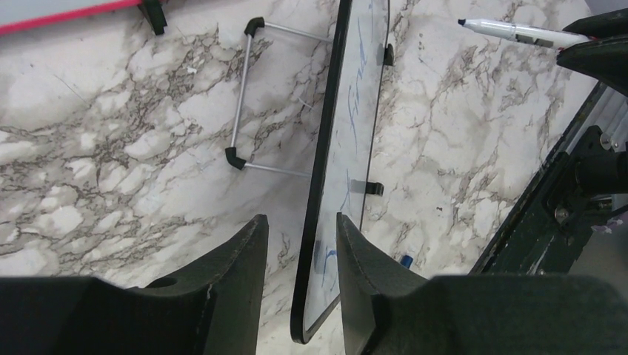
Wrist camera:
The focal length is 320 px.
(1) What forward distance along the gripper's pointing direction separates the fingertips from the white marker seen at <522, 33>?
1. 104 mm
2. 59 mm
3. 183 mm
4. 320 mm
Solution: 1
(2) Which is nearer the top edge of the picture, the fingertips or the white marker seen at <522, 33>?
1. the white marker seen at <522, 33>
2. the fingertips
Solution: 1
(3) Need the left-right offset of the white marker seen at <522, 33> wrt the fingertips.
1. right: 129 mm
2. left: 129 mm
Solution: 1
